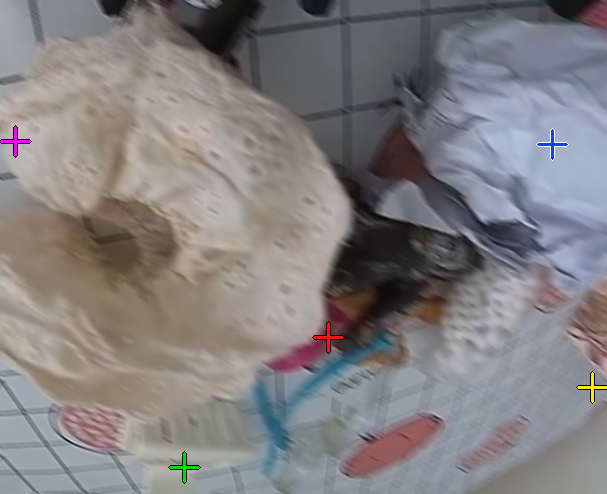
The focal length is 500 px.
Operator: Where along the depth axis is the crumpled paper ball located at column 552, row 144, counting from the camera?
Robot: Somewhere near 108 millimeters.
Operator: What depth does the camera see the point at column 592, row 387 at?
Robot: 440 millimeters, roughly.
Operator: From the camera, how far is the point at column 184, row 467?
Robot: 207 millimeters or so.
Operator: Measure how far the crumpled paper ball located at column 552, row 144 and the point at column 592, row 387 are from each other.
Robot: I get 448 millimeters.
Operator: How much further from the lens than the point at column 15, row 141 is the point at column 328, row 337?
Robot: 68 millimeters more distance.
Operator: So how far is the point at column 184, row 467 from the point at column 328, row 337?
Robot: They're about 104 millimeters apart.
